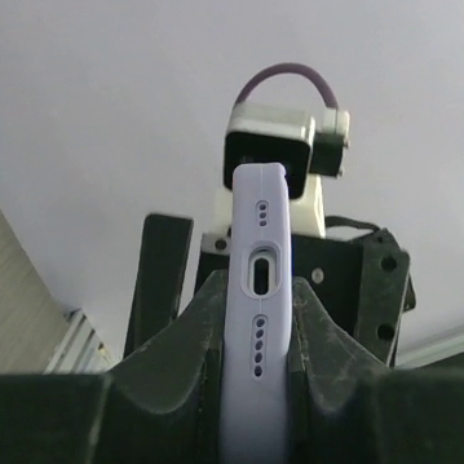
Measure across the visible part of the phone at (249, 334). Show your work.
True size ≈ 1.1 cm
Endpoints: (223, 334), (289, 335)
Size in the image = √((289 - 223)² + (335 - 334)²) = 66 px
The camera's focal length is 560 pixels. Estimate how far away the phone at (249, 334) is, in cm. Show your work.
Depth = focal length × true size / size in the image = 560 × 1.1 / 66 = 9.3 cm
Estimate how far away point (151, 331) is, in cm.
23.7
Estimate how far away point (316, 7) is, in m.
0.768
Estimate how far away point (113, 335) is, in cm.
94.2
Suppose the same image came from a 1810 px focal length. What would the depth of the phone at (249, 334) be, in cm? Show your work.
Depth = focal length × true size / size in the image = 1810 × 1.1 / 66 = 30.2 cm
